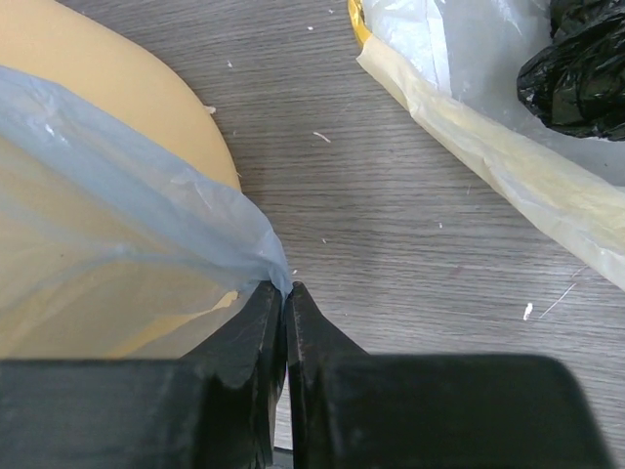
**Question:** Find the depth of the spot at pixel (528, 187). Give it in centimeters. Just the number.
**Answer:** 14.0

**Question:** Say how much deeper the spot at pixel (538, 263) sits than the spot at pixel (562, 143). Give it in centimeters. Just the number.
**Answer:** 2.8

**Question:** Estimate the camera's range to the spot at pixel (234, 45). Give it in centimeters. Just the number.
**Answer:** 21.4

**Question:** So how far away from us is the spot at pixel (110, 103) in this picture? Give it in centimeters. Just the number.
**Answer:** 19.9

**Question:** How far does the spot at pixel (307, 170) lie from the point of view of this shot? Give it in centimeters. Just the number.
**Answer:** 21.5

